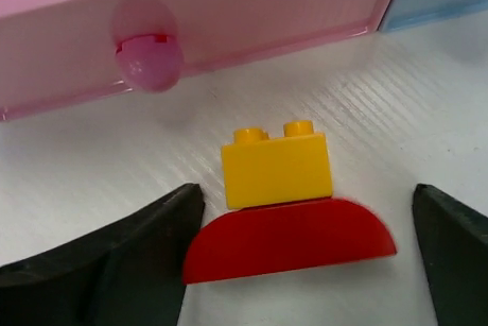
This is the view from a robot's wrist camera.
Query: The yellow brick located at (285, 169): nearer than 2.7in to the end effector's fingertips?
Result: yes
